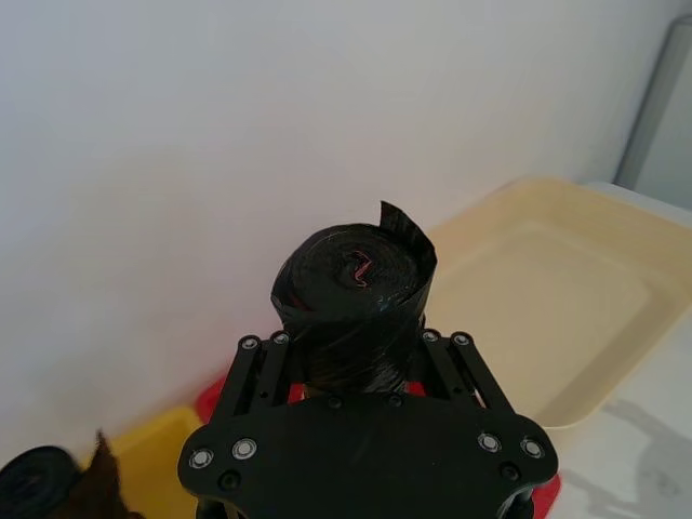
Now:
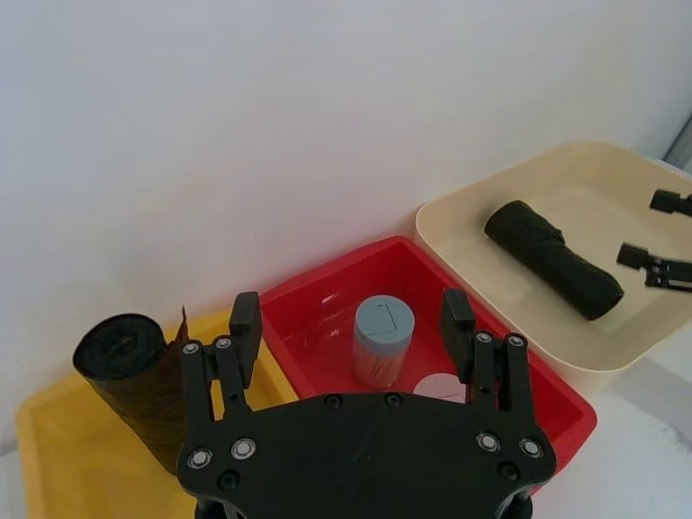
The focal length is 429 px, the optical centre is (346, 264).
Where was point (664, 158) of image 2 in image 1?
[614, 179]
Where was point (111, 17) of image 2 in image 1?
out of view
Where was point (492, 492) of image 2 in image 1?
on the gripper
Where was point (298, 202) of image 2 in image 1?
[233, 289]
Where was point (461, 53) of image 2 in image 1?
[374, 122]
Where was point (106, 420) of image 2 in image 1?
out of view
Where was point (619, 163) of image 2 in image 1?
[563, 195]
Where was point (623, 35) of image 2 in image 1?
[538, 78]
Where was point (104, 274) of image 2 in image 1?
[29, 397]
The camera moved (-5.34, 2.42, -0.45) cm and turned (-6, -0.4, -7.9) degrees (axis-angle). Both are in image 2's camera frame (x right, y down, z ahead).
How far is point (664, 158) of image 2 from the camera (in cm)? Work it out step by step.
Same point in image 1: (614, 179)
Lens distortion: small
Corrected for the turn = (614, 179) rotated by (6, 0.4, 7.9) degrees = (637, 170)
Parallax in x = 637 − 664 = -27 px
Pixels from centre = 637 − 346 = 291 px
Depth = (focal length × move right − pixels from centre × move ahead) / parallax = (429 × (-5.34) − 291 × (-0.45)) / (-27) = (-2290.86 − (-130.95)) / (-27) = -2159.91 / (-27) = 80.0 cm
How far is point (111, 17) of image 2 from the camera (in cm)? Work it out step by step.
Same point in image 1: out of view, so can't triangulate
Depth ≈ 22.7 cm
